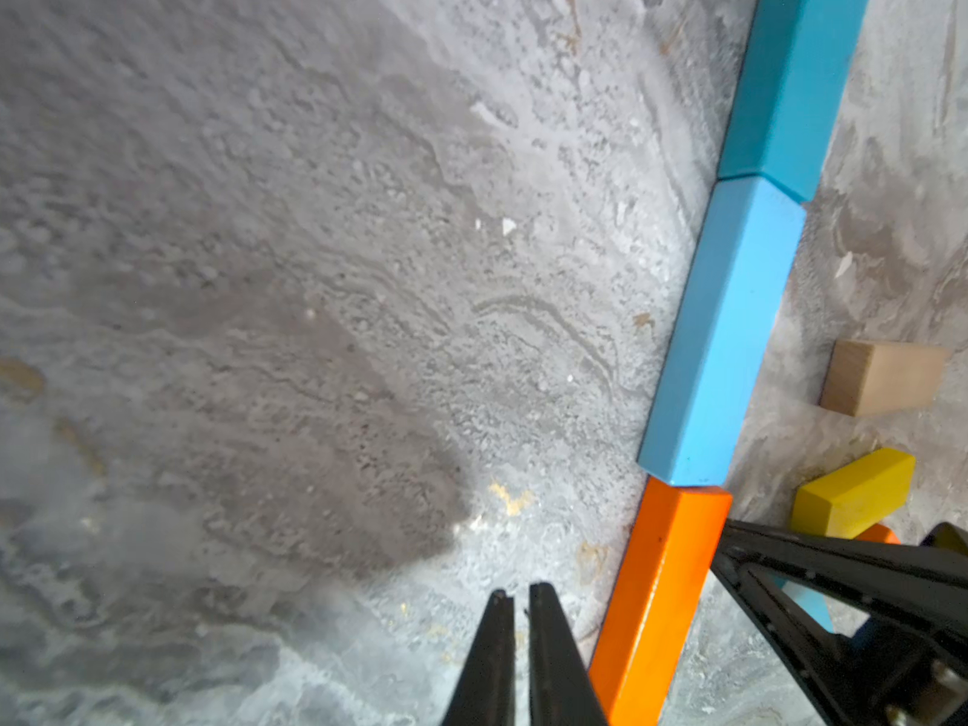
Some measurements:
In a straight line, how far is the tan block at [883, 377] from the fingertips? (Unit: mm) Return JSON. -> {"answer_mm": 184}
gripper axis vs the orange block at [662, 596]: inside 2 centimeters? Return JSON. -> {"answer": false}
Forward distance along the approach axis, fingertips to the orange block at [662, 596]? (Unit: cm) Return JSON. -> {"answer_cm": 2.5}
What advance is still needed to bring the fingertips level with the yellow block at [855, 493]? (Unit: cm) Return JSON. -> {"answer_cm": 8.4}
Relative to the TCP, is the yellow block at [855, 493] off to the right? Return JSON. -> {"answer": true}
